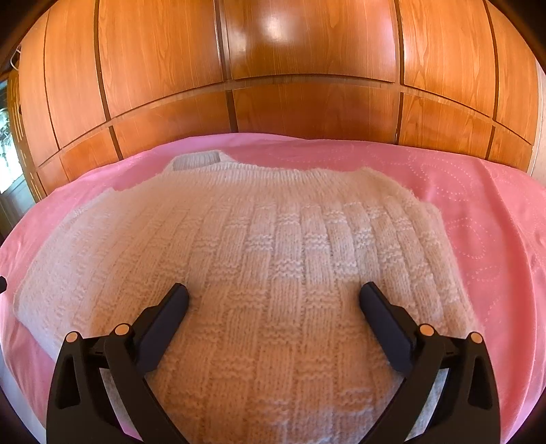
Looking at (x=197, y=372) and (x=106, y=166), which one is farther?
(x=106, y=166)

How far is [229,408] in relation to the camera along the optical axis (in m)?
0.061

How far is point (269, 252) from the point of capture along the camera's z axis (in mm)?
123

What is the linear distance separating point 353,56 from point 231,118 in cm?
31.6

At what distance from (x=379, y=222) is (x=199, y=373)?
138 millimetres

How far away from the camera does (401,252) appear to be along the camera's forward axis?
0.111 metres

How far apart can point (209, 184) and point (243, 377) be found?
164 millimetres

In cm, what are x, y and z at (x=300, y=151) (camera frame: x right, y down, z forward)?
(5.0, -13.2, 34.2)

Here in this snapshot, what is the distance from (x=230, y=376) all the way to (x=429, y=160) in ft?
1.433

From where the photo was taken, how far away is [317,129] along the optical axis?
439 mm

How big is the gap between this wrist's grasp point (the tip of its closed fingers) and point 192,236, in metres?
0.065

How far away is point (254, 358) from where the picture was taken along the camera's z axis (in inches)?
3.13

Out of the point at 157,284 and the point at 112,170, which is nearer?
the point at 157,284

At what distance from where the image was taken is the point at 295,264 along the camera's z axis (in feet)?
0.379

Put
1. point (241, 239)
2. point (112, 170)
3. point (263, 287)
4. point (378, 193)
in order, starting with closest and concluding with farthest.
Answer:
1. point (263, 287)
2. point (241, 239)
3. point (378, 193)
4. point (112, 170)

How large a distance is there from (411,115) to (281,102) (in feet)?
1.053

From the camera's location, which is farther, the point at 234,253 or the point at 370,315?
the point at 234,253

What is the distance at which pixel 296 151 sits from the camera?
1.129 feet

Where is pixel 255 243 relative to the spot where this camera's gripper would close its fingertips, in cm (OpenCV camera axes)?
(-1.1, -2.8, 0.0)

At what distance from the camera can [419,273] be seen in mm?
98

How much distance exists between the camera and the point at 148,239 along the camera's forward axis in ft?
0.463

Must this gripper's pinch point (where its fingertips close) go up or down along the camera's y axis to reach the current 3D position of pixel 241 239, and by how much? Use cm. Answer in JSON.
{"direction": "up", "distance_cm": 3.0}

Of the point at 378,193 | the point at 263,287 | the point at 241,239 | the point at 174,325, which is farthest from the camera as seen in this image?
the point at 378,193

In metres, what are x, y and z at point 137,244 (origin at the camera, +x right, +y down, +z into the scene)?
(-0.102, 0.012, 0.138)

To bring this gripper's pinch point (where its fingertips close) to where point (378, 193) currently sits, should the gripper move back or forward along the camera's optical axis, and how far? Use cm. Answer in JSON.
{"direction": "forward", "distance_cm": 3.0}

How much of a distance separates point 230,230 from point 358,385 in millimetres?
118

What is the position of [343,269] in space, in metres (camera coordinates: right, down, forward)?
(0.040, 0.022, 0.111)
